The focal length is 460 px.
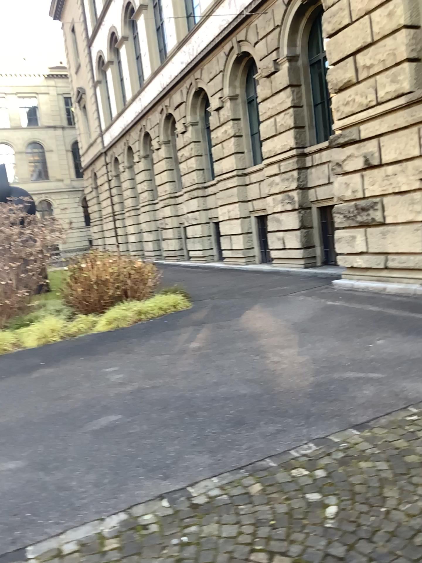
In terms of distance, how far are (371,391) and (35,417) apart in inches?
123

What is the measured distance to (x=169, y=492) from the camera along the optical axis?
9.27 feet

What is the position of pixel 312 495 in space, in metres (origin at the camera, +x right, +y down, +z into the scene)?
(0.58, 1.24, 2.62)

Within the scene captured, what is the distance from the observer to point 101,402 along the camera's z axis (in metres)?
4.59

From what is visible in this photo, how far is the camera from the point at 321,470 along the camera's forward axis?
2863 mm

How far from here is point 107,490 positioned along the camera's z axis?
9.57 feet

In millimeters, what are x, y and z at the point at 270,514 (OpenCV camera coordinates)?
(325, 1289, 2494)

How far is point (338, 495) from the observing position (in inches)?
102

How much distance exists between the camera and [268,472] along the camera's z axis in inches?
115

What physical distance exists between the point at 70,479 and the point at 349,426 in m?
2.00

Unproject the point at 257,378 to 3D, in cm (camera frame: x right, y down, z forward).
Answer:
(48, 104, 466)

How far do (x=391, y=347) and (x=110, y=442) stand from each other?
3.10 m

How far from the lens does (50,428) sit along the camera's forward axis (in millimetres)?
4090

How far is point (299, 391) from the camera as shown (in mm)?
4176

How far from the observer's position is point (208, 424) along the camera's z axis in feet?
12.3
